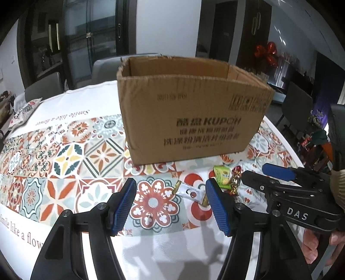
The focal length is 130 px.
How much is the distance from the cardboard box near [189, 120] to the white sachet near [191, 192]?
Somewhere around 0.103 m.
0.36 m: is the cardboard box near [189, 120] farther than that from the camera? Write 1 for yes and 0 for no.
0
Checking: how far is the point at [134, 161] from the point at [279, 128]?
~2.295 m
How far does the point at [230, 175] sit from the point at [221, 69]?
Around 0.233 m.
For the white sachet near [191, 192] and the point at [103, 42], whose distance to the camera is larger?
The point at [103, 42], by depth.
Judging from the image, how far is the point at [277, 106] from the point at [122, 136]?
roughly 3.416 m
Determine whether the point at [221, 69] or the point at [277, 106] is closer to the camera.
Pretty sure it's the point at [221, 69].
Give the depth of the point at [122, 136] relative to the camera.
About 0.274 m.
